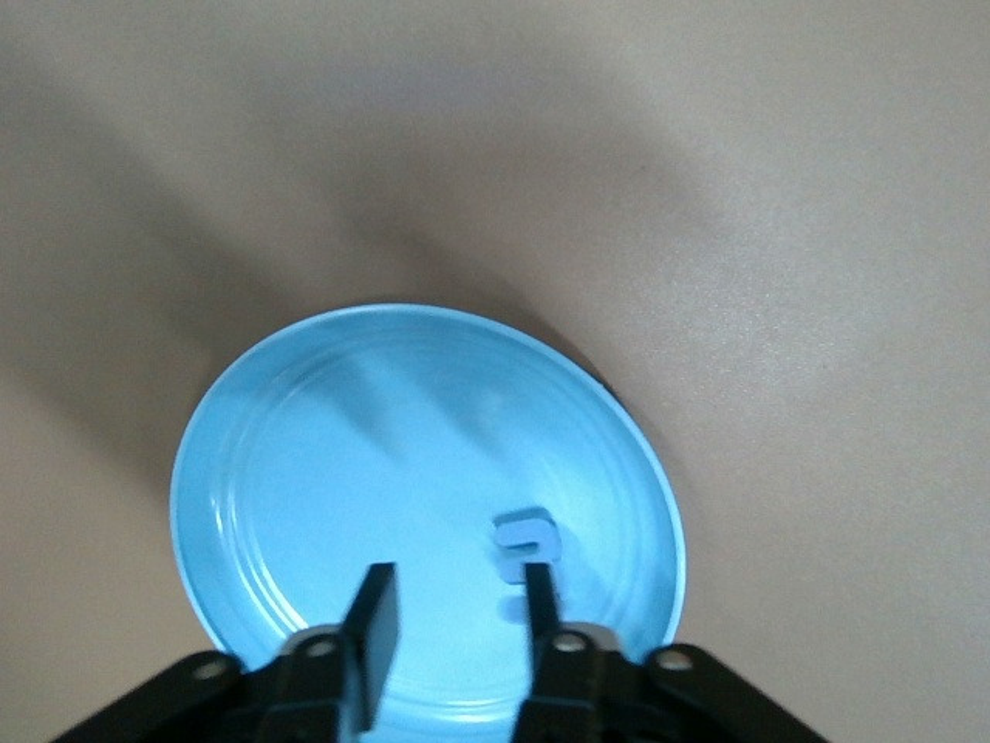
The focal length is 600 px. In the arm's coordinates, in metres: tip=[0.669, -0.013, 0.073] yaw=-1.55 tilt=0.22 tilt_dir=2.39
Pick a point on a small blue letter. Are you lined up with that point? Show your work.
Small blue letter: pixel (525, 539)
Spot straight below the gripper: (497, 479)
Offset right in the image ~ 0.011 m
Offset up in the image ~ -0.024 m
Image right, in the arm's axes = (cos(yaw), sin(yaw)) = (cos(-1.55), sin(-1.55)) = (0.021, -1.000)
Image up, in the arm's axes = (-sin(yaw), cos(yaw)) = (1.000, 0.021)
Move = offset right * image right + offset up * image up = 0.011 * (0.021, -1.000) + (-0.024) * (1.000, 0.021) = (-0.024, -0.012) m
Goal = tip + move = (0.669, -0.013) + (-0.024, -0.012) = (0.645, -0.025) m
Length of the move = sqrt((-0.024)**2 + (-0.012)**2) = 0.027 m
Lined up (within 0.02 m)? 0.027 >= 0.02, so no
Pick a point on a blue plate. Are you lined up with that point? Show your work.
Blue plate: pixel (249, 420)
Spot straight below the gripper: (497, 479)
Offset right in the image ~ -0.096 m
Offset up in the image ~ 0.022 m
Image right, in the arm's axes = (cos(yaw), sin(yaw)) = (cos(-1.55), sin(-1.55)) = (0.021, -1.000)
Image up, in the arm's axes = (-sin(yaw), cos(yaw)) = (1.000, 0.021)
Move = offset right * image right + offset up * image up = -0.096 * (0.021, -1.000) + 0.022 * (1.000, 0.021) = (0.020, 0.096) m
Goal = tip + move = (0.669, -0.013) + (0.020, 0.096) = (0.689, 0.083) m
Length of the move = sqrt(0.020**2 + 0.096**2) = 0.098 m
Lined up (within 0.02 m)? 0.098 >= 0.02, so no
